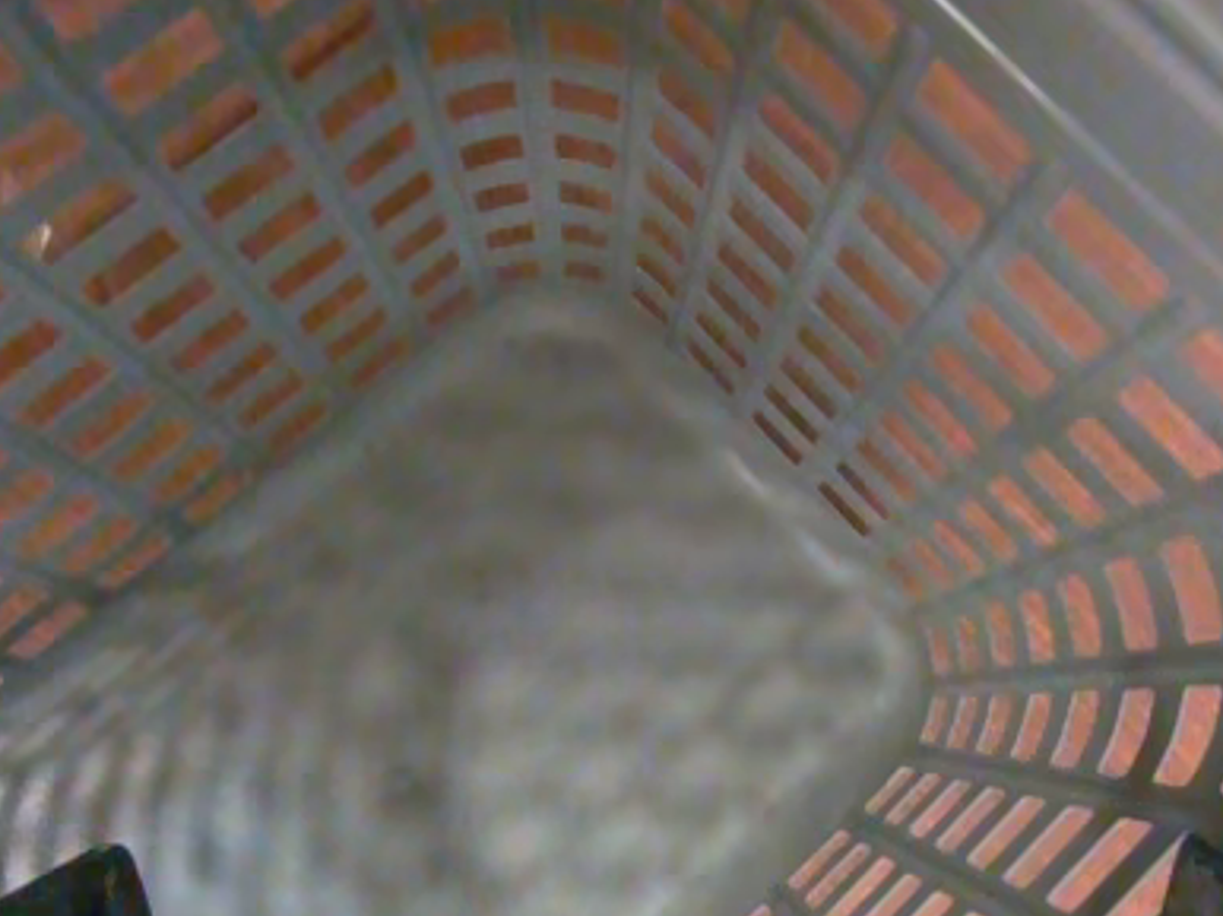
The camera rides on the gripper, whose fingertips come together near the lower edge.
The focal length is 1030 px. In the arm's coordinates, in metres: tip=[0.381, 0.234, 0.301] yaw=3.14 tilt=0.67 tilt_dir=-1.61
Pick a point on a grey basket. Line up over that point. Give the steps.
Grey basket: at (898, 423)
Spot straight below the gripper: (636, 794)
Gap right in the picture: about 0.072 m
Gap up in the picture: about 0.107 m
Picture right, in the arm's axes = (cos(yaw), sin(yaw)) = (cos(3.14), sin(3.14)) = (-1.000, 0.002)
Picture up, in the arm's axes = (-sin(yaw), cos(yaw)) = (-0.002, -1.000)
Move = gap right * picture right + gap up * picture up = 0.072 * (-1.000, 0.002) + 0.107 * (-0.002, -1.000) = (-0.072, -0.107) m
Target = tip + move = (0.381, 0.234) + (-0.072, -0.107) = (0.309, 0.127) m
Length of the move = sqrt((-0.072)^2 + (-0.107)^2) = 0.129 m
Already lined up (within 0.02 m)? 0.129 >= 0.02, so no
